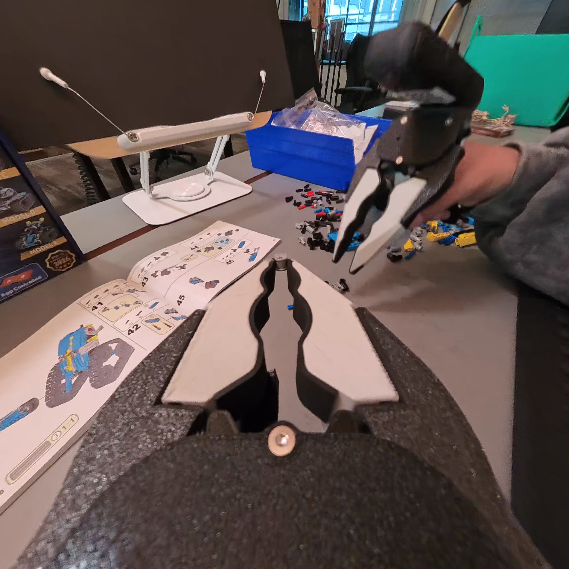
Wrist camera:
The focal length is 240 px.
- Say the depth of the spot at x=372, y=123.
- 577 mm.
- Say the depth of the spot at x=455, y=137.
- 197 mm.
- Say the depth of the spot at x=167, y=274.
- 300 mm.
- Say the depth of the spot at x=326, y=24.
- 3191 mm.
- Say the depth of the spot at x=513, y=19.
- 4291 mm.
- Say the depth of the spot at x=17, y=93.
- 255 mm.
